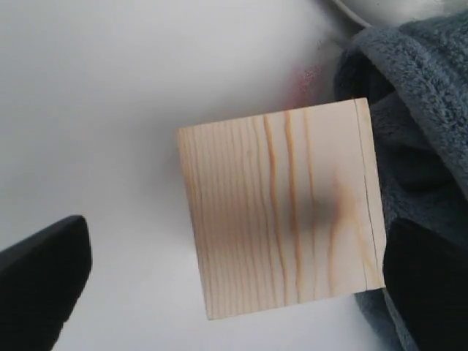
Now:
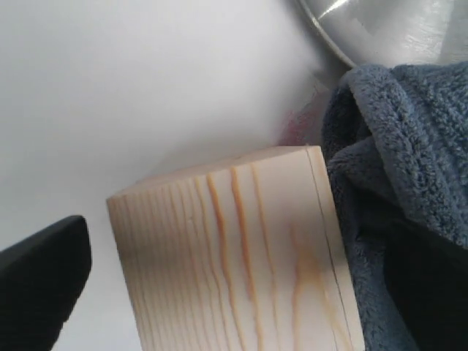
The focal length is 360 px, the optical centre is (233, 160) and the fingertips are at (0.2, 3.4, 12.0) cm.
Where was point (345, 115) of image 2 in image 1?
[355, 75]
